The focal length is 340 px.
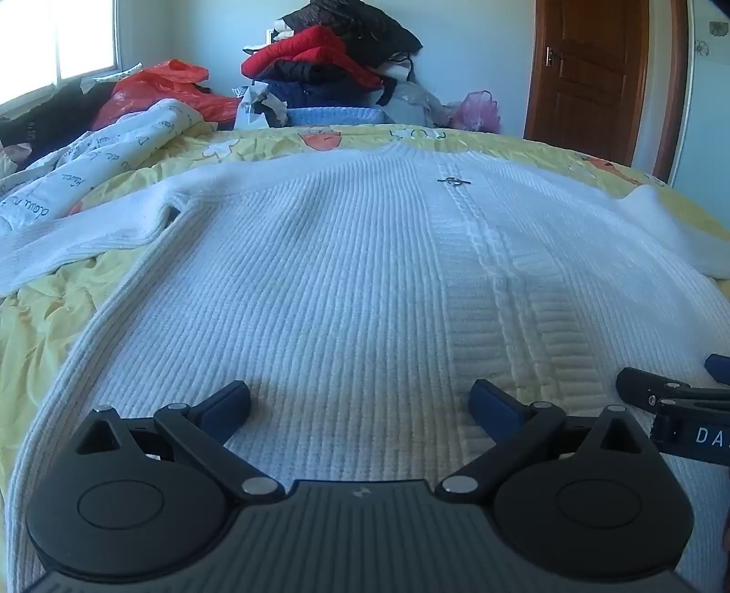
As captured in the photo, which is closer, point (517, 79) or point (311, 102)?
point (311, 102)

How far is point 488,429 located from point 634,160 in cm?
278.1

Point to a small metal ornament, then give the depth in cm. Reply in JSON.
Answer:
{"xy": [453, 181], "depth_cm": 35.1}

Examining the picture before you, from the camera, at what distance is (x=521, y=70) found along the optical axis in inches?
65.09

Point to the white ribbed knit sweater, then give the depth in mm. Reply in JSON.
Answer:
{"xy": [320, 283], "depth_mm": 201}

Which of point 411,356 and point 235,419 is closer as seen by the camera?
point 235,419

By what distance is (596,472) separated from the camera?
5.1 centimetres

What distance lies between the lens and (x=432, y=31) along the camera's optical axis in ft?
5.318

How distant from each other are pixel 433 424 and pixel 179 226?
0.217m

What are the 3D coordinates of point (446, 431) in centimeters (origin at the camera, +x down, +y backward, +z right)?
(5.2, -12.9, 3.5)

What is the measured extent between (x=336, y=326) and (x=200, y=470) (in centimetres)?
11.5

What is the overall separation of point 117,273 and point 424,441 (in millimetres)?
253

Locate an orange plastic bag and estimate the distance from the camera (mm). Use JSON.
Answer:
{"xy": [160, 87], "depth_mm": 648}

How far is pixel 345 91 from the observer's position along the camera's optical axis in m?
1.382

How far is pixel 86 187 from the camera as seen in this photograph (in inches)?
12.89

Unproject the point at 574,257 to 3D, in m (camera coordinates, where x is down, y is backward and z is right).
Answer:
(-0.038, -0.235, 0.172)

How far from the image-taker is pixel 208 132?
62.7 cm

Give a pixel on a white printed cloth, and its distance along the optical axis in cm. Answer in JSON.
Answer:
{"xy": [105, 155], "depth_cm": 36.1}

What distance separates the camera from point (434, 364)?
0.515 feet

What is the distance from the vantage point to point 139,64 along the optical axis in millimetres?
1474

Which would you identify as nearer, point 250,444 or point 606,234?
point 250,444
